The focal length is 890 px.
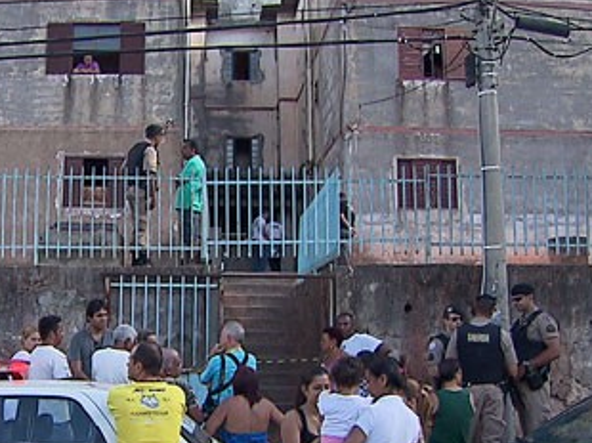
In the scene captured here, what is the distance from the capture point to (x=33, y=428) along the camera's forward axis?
16.4ft

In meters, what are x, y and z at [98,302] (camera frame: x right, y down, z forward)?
(-1.72, 0.71, 7.67)

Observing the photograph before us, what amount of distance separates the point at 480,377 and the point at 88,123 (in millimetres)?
14887

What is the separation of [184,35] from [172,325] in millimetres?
13422

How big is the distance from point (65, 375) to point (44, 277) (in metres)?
2.68

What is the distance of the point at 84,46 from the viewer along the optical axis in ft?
68.8

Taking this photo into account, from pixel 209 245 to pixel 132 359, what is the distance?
614 centimetres

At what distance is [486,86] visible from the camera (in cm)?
915

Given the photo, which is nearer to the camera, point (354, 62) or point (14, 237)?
point (14, 237)

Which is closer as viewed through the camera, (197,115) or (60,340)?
(60,340)

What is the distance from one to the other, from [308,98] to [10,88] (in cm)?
955

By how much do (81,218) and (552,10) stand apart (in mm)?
15438

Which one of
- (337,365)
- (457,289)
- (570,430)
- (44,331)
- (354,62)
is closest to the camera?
(337,365)

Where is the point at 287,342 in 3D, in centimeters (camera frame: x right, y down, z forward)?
(-11, 150, 1110)

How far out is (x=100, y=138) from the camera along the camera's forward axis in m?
20.6

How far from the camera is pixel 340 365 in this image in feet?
15.4

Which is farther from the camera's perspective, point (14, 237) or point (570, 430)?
point (14, 237)

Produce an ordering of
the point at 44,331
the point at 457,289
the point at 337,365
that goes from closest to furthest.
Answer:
the point at 337,365
the point at 44,331
the point at 457,289

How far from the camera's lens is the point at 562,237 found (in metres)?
11.0

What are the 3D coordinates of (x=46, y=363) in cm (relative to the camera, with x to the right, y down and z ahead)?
(-205, 117, 720)

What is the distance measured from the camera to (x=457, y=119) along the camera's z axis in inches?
856

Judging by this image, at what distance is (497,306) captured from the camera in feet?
28.2

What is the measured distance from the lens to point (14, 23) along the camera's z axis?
68.3ft
